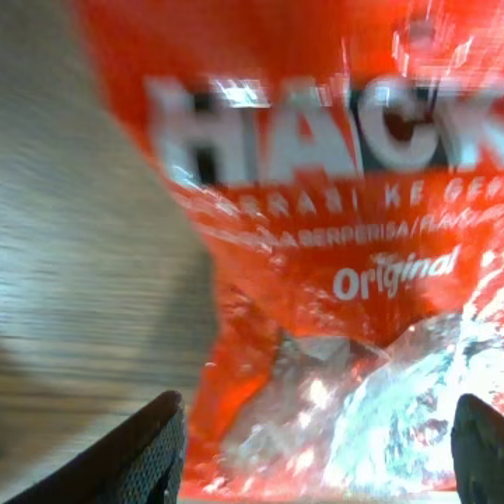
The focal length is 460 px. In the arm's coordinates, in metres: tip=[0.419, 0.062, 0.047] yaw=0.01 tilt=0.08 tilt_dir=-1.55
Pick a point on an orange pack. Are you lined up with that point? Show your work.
Orange pack: at (381, 137)
Going straight down, the gripper lands at: (316, 347)
Gap right in the image ≈ 0.014 m
Gap up in the image ≈ 0.050 m
Image right, in the arm's axes = (cos(yaw), sin(yaw)) = (cos(0.01), sin(0.01)) = (1.000, 0.010)
Image up, in the arm's axes = (-sin(yaw), cos(yaw)) = (-0.010, 1.000)
Move = gap right × image right + gap up × image up = 0.014 × (1.000, 0.010) + 0.050 × (-0.010, 1.000) = (0.013, 0.050) m
Target = tip + move = (0.419, 0.062) + (0.013, 0.050) = (0.432, 0.112) m
Length of the move = √(0.013² + 0.050²) = 0.052 m
Lined up (within 0.02 m)? 0.052 ≥ 0.02, so no
